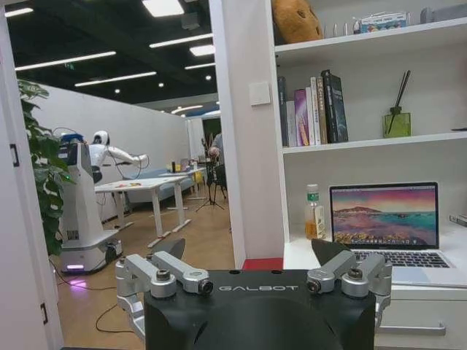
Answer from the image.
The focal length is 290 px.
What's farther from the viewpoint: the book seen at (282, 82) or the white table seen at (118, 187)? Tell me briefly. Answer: The white table is deeper.
